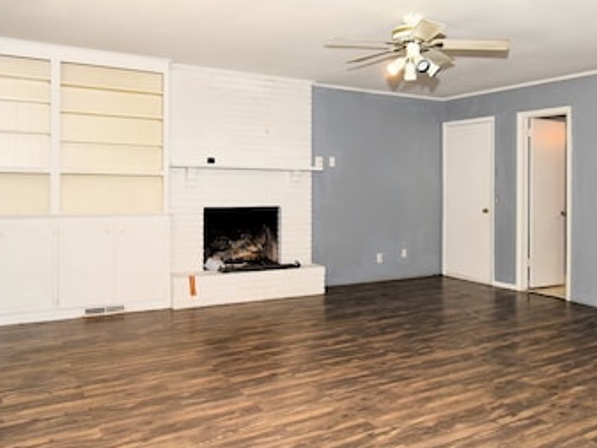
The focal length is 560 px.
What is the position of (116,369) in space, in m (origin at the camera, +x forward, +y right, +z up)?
(4.05, -1.22, -0.97)

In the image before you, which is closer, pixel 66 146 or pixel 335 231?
pixel 66 146

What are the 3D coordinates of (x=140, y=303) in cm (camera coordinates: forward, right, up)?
(576, -152, -76)

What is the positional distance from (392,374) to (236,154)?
3333mm

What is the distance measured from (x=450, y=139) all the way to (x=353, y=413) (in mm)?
5084

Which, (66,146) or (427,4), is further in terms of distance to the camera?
(66,146)

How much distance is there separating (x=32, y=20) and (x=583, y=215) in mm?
5533

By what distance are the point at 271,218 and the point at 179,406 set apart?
3.46 m

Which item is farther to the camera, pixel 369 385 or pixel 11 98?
pixel 11 98

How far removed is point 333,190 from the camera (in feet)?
22.7

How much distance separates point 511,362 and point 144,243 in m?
3.60

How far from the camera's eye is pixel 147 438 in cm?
301

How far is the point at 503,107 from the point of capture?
6.58 meters

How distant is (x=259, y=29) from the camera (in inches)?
172

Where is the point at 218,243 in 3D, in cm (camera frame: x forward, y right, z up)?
(643, -87, -20)

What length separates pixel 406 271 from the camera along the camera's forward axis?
745 centimetres

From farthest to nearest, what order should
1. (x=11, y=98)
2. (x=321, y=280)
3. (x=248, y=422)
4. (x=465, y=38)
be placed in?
(x=321, y=280), (x=11, y=98), (x=465, y=38), (x=248, y=422)

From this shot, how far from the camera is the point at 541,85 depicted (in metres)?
6.11

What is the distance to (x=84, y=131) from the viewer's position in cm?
564

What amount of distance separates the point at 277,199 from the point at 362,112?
1.60m

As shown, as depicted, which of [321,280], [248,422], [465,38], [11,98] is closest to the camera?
[248,422]

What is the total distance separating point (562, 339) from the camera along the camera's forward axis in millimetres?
4550

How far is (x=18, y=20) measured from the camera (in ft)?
14.6
